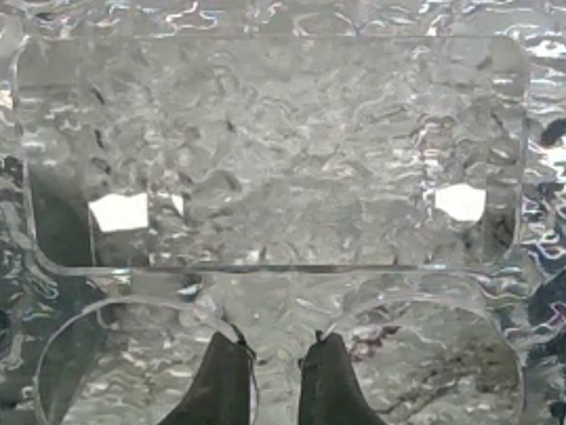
A straight line from the surface at (308, 230) to the surface at (24, 398) would be 5.7 cm long.
From the lens, the surface at (131, 264) is about 13.7 cm away.
The Euclidean distance from the surface at (102, 169) to the surface at (131, 264) measures 1.7 cm.
